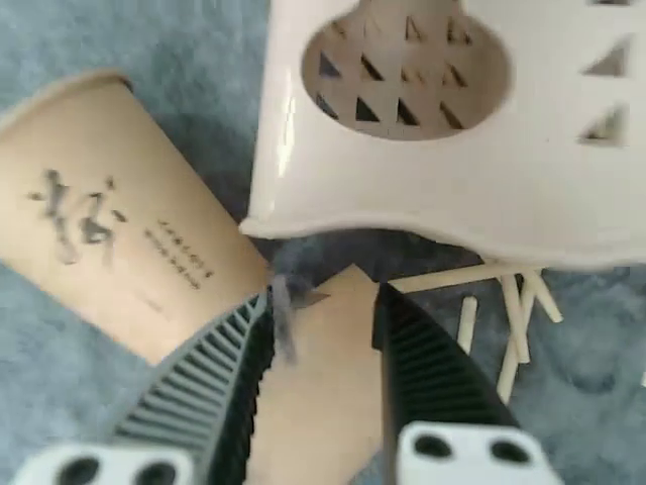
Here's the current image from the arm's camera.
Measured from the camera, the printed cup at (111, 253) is 14 cm away.
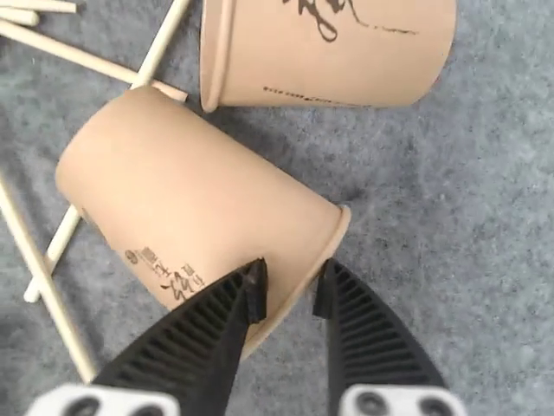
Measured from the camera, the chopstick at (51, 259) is 17 cm away.
